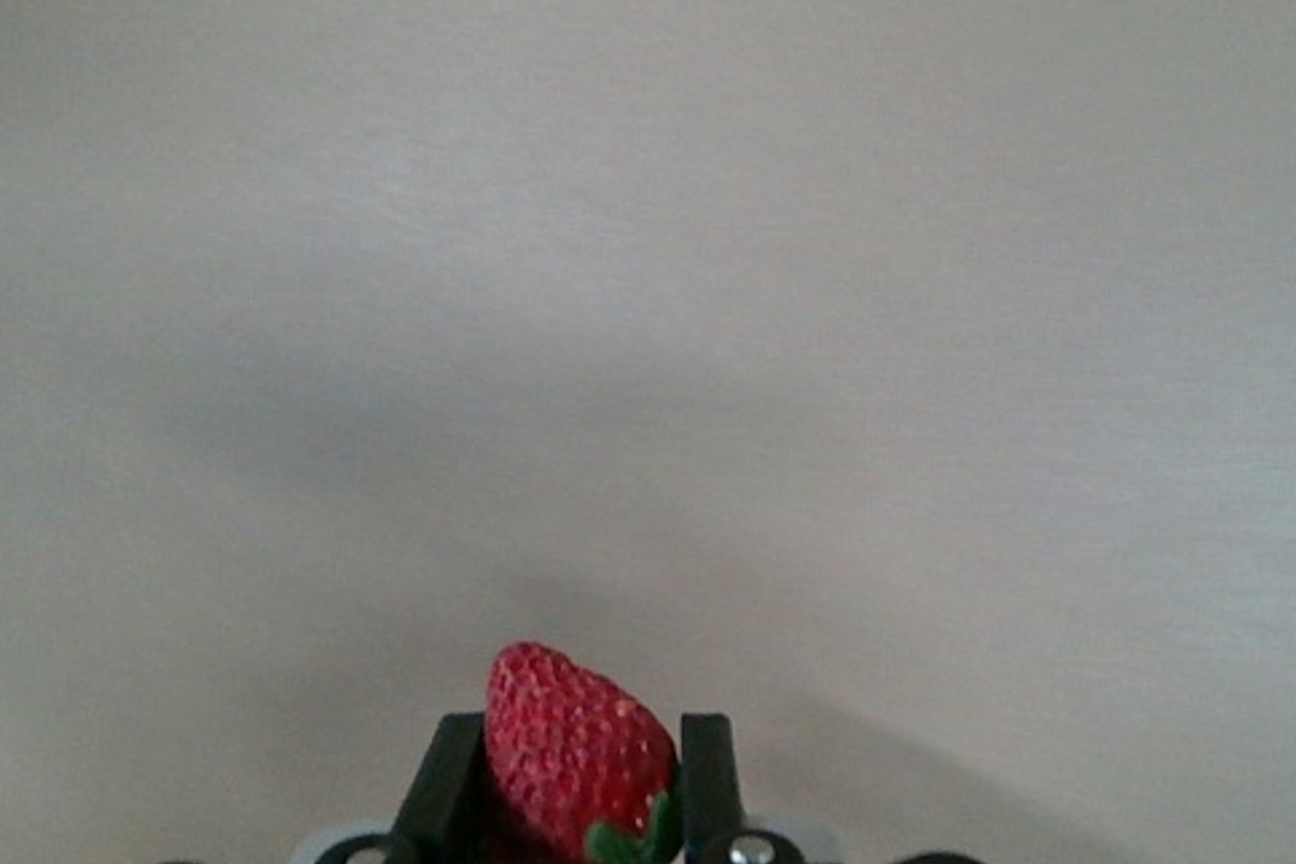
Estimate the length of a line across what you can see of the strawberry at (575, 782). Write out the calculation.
Real size ≈ 2.5 cm
Opposite edges: (489, 782), (674, 782)
Size in pixels = 674 − 489 = 185 px
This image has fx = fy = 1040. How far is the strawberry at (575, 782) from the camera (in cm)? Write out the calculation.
Distance = focal length × real size / size in pixels = 1040 × 2.5 / 185 = 14.1 cm
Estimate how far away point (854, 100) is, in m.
0.226
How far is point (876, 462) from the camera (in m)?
0.220
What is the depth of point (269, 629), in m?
0.249
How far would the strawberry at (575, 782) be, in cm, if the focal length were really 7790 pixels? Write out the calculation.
Distance = focal length × real size / size in pixels = 7790 × 2.5 / 185 = 105.3 cm
